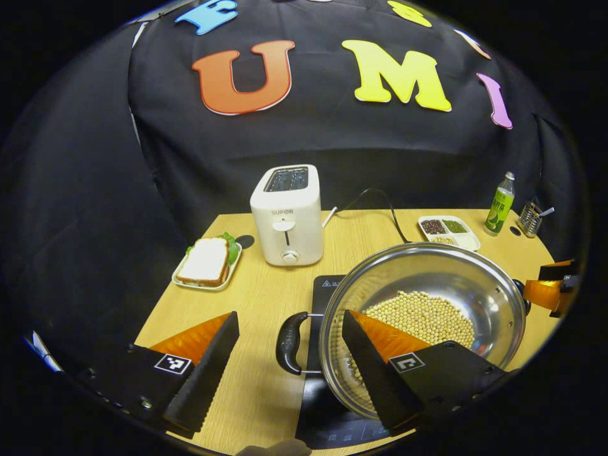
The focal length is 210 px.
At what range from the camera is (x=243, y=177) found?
23.58 inches

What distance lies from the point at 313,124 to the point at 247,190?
31.4 cm

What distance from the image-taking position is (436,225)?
441 millimetres

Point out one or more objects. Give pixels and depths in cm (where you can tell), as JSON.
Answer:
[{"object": "shiny round stainless steel pot", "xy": [429, 316]}, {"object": "flat black induction cooktop", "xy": [327, 288], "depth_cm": 25.8}, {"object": "white two-slot toaster", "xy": [288, 216], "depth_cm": 32.8}, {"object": "small pale green tray", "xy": [213, 289], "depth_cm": 34.1}]

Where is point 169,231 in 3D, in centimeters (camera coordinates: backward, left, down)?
(-68.9, 54.2, 1.4)

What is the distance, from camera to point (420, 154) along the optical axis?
539 mm

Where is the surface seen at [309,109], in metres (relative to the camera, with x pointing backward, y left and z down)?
(-0.474, -0.020, -0.372)

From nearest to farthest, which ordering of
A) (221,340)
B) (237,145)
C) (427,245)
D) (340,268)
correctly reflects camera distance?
(221,340)
(427,245)
(340,268)
(237,145)

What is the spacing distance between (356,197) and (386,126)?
278 millimetres

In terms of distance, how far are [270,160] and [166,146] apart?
0.373 m

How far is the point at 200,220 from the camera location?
2.319ft

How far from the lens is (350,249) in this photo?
42.4 cm

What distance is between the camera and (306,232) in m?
0.348

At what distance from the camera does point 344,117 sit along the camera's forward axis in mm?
485

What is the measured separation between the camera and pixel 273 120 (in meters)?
0.491

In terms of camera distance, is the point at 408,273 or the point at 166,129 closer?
the point at 408,273

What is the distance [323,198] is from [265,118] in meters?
0.335

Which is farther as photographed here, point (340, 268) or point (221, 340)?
point (340, 268)
